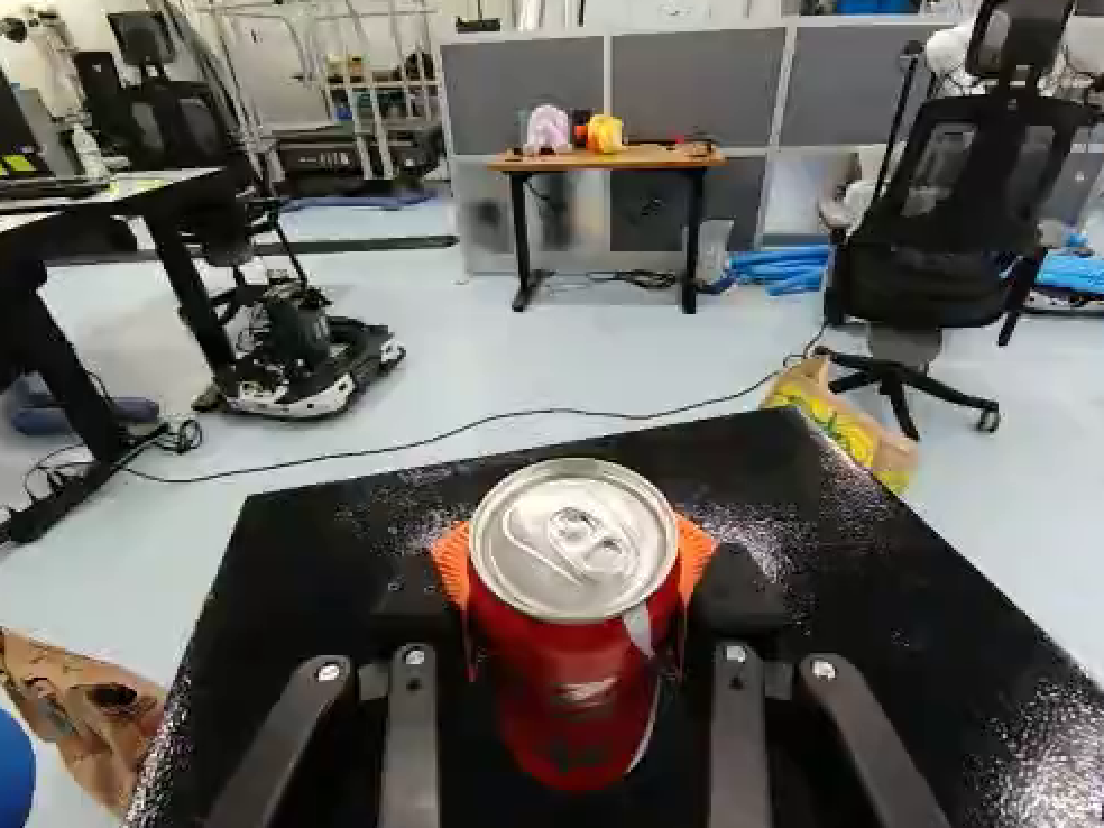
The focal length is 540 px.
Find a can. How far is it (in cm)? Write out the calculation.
Location: (573, 604)
Edges: (472, 623), (672, 623)
Apparent span = 672 - 472 = 200 px
Real span ≈ 5.0 cm
Distance from the camera = focal length × real span / apparent span = 540 × 5.0 / 200 = 13.5 cm
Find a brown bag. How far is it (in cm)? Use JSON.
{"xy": [79, 703], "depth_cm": 82.1}
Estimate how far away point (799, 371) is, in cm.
168.3
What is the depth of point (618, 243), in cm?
294.6
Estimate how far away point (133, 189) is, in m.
1.638
